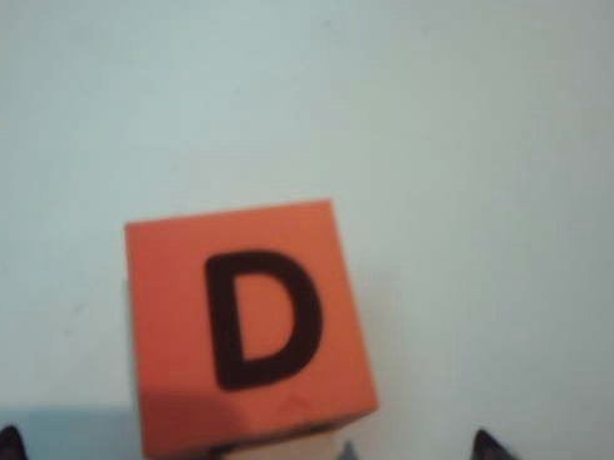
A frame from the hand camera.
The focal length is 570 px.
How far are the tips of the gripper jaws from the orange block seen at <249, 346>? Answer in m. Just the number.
0.030

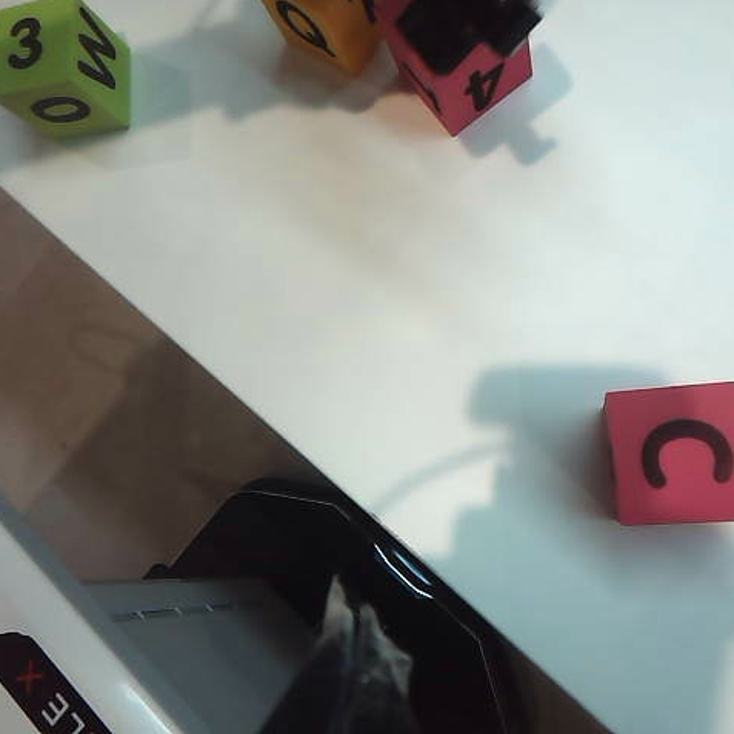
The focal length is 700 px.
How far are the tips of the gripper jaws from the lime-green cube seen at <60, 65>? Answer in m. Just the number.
0.367

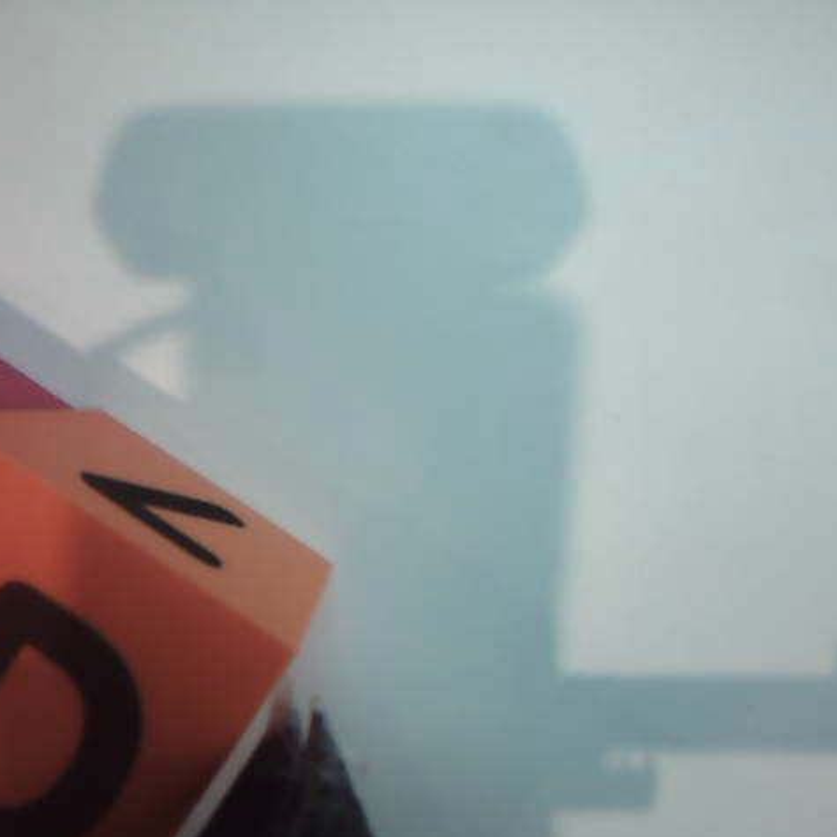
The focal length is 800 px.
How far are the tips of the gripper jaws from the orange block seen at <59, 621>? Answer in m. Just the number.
0.031

